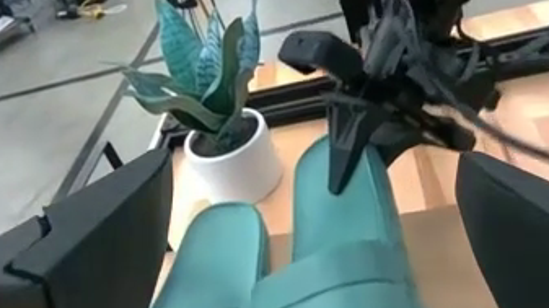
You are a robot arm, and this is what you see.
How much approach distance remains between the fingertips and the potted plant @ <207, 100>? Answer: Still 38.7 cm.
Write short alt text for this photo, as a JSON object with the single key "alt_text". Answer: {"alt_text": "Robot wrist view of teal slippers beside a leafy plant in a white pot, with a black gripper above"}
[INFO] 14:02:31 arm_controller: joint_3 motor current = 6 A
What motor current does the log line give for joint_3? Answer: 6 A
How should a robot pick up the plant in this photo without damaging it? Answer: It should grip the pot gently and keep it upright, without squeezing the leaves.
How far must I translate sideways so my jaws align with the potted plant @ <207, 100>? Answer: Roughly 7.2 cm left for the potted plant @ <207, 100>.
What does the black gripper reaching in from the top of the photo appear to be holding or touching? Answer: It appears to be touching the upper end of a teal slipper.
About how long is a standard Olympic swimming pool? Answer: A standard Olympic swimming pool is 50 metres long.
